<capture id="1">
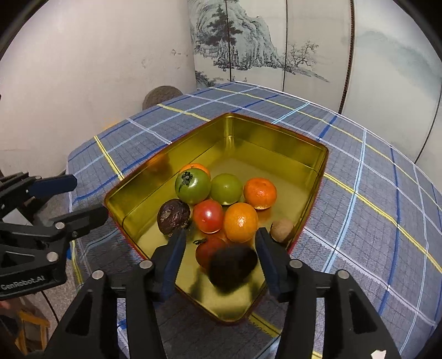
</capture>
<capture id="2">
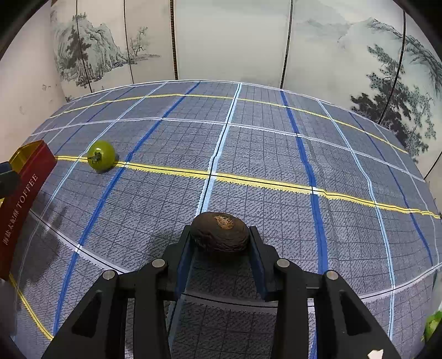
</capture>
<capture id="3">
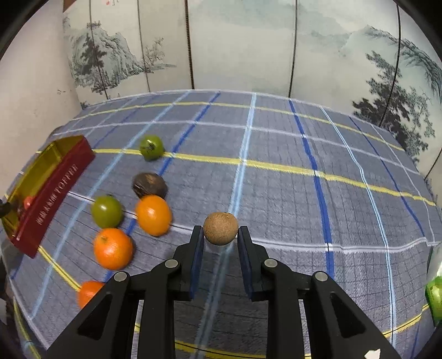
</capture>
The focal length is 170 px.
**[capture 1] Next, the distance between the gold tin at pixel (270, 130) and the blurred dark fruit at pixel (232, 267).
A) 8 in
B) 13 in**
A) 8 in

